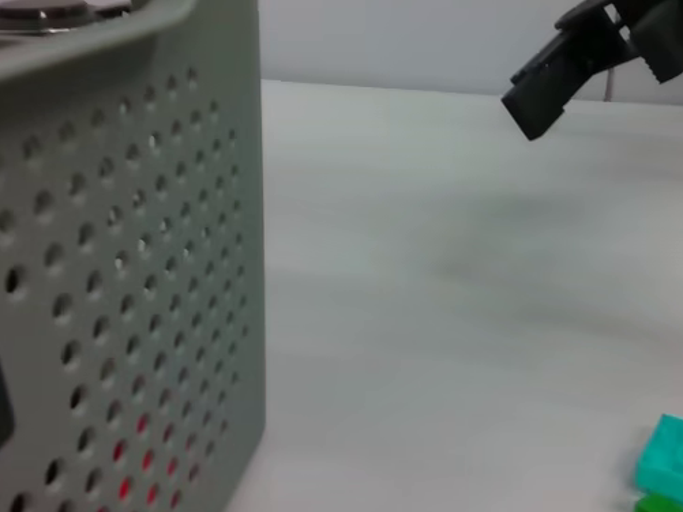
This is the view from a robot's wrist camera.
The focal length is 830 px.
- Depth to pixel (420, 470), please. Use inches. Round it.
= 11
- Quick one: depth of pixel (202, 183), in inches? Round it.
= 8
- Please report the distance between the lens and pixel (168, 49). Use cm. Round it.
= 18
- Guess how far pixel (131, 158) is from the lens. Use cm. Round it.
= 18
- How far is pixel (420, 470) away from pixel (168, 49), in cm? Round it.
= 17
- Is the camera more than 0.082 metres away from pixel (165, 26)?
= yes
